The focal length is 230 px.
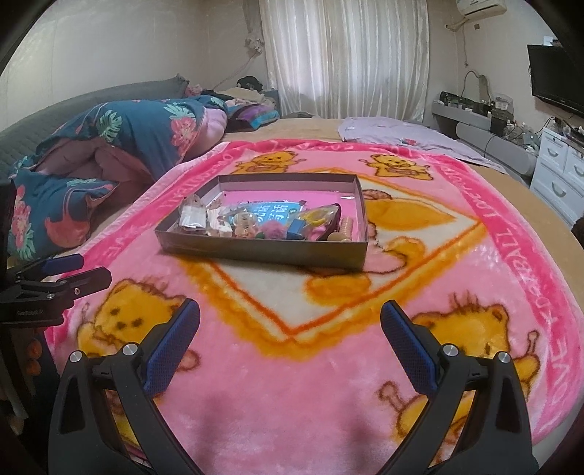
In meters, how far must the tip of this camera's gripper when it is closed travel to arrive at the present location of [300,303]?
0.10

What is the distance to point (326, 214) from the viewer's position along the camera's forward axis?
28.4 cm

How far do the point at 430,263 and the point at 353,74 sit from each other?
2721mm

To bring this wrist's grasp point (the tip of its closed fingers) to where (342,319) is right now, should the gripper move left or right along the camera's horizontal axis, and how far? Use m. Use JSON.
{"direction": "right", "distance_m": 0.049}

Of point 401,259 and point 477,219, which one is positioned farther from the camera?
point 477,219

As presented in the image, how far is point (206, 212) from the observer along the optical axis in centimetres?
32.4

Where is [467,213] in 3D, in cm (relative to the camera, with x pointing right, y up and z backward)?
(34.9, 5.1, -33.5)

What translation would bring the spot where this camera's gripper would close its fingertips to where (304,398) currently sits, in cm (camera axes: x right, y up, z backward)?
(1.0, -8.5, -1.0)

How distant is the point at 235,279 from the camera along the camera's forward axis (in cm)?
25.7

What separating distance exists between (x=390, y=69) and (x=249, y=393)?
9.941 feet

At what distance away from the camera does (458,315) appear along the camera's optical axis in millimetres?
175

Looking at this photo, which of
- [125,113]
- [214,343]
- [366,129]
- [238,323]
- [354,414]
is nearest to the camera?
[354,414]

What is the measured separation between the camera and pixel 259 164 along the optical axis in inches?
24.22

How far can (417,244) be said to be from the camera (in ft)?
0.92

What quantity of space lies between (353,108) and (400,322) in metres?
2.84

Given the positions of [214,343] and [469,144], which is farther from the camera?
[469,144]

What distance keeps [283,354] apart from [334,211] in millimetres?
189

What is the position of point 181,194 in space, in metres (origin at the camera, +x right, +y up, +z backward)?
(-0.271, 0.113, -0.506)

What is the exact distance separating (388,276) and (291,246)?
0.12m

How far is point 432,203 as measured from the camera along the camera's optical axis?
1.220ft

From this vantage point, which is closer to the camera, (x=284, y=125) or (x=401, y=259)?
(x=401, y=259)

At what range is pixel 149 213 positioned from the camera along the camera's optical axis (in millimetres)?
439

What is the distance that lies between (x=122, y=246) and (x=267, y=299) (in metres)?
0.32

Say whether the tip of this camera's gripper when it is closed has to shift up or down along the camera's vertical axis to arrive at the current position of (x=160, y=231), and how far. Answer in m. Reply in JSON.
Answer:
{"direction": "up", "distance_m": 0.049}

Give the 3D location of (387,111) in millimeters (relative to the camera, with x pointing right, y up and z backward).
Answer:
(1202, 1577, -2242)

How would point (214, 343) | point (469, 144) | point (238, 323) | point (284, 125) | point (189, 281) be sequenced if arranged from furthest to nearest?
point (469, 144) → point (284, 125) → point (189, 281) → point (238, 323) → point (214, 343)

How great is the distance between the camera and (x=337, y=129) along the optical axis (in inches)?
43.08
